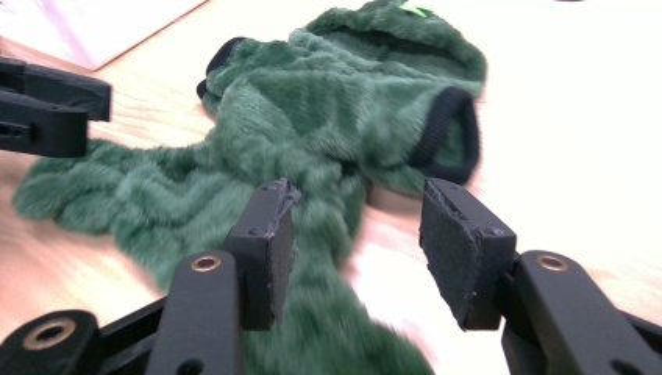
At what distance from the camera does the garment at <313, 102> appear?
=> 173 mm
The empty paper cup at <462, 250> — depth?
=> Not found
